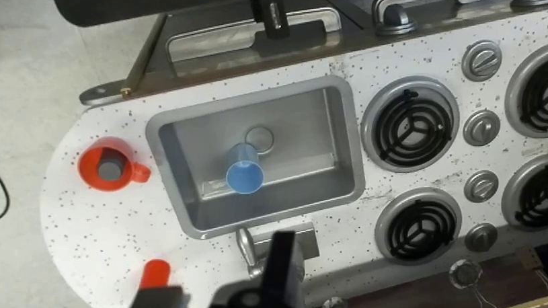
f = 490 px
Query: distance from camera to the cup at pixel (108, 168)? Answer in inches. A rough figure will do. Number only.
Result: 21
